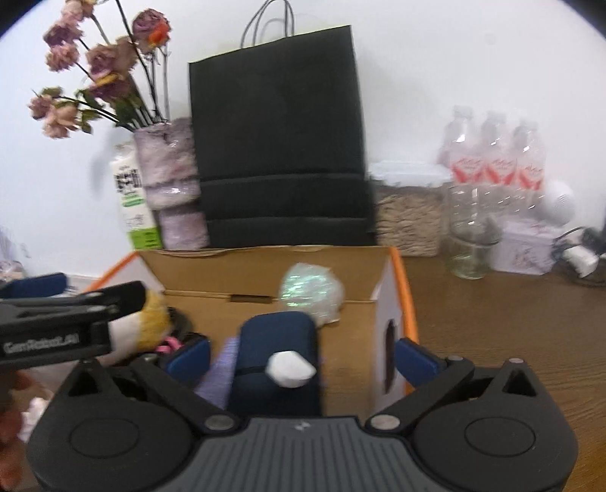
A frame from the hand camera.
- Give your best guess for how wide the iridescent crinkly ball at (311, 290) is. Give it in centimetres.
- Approximately 6 cm.
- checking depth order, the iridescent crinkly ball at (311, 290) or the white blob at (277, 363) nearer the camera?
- The white blob.
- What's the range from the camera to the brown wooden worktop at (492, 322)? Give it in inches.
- Approximately 10 in.
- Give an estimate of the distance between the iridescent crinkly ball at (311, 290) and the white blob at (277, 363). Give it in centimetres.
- Approximately 8 cm.
